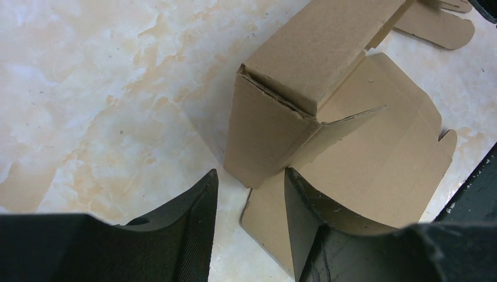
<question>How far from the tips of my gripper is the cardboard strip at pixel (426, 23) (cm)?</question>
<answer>32.2 centimetres</answer>
